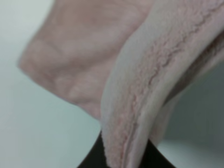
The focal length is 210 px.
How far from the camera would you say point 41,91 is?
301mm

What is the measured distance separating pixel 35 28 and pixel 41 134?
0.15m

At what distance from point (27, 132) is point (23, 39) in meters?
0.14

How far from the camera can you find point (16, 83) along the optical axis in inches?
11.95

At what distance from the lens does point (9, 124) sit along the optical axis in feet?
1.03

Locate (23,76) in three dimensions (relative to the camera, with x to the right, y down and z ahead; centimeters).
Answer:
(-12.4, -1.2, 30.2)

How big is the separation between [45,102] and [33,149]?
0.245 ft

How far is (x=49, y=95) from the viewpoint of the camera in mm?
300

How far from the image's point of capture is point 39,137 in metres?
0.31

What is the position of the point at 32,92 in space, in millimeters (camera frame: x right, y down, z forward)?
(-112, 11, 303)

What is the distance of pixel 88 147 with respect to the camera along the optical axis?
11.95 inches

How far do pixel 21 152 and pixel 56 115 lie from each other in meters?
0.08

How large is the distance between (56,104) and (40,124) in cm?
4.0

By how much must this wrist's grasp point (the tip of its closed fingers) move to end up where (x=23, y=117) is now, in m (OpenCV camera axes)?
(-0.132, 0.016, 0.191)

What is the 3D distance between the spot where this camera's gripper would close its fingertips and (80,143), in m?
0.20

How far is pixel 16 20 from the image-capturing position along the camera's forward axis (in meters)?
0.29

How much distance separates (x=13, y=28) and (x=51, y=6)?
0.205 ft

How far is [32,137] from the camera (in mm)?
315

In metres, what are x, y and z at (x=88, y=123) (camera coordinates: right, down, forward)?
(-0.031, 0.054, 0.296)

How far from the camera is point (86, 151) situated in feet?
1.00

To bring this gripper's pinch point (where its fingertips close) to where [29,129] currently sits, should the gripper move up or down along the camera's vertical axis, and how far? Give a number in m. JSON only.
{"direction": "down", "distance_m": 0.034}
